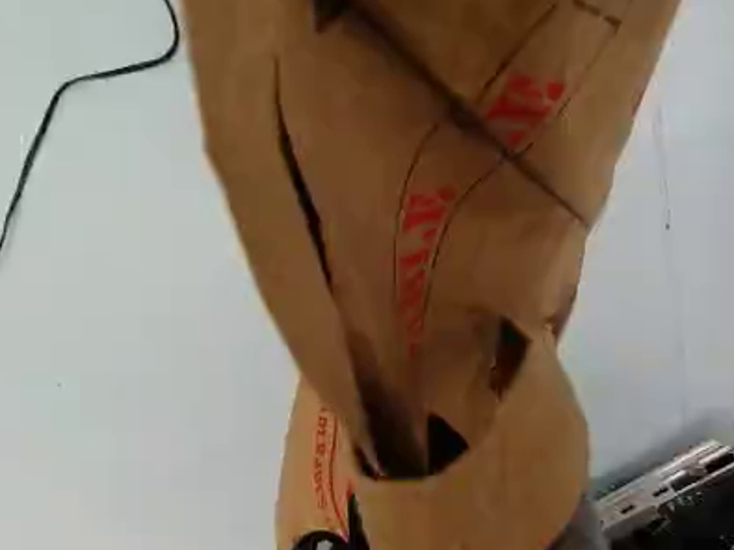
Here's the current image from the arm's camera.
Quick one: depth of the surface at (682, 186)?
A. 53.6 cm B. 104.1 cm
A. 53.6 cm
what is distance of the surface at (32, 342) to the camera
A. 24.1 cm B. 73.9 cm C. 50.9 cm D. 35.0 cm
B. 73.9 cm
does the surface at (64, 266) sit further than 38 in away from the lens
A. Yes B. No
B. No
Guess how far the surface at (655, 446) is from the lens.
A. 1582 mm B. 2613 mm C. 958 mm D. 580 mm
D. 580 mm
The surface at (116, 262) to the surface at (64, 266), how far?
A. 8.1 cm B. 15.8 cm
A. 8.1 cm
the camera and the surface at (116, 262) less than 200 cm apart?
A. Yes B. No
A. Yes
